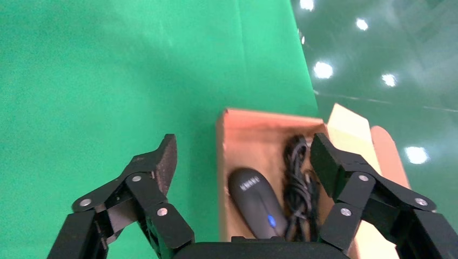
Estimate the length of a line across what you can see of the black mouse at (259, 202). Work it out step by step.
Physical size ≈ 5.7 cm
Edges: (240, 212), (275, 194)
Apparent size = √((275 − 240)² + (212 − 194)²) = 39 px
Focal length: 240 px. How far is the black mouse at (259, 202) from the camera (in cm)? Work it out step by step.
Depth = focal length × physical size / apparent size = 240 × 5.7 / 39 = 35.1 cm
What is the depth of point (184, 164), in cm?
35.2
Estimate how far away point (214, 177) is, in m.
0.358
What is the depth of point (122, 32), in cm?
40.7
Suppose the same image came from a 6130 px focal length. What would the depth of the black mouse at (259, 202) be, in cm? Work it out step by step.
Depth = focal length × physical size / apparent size = 6130 × 5.7 / 39 = 895.9 cm
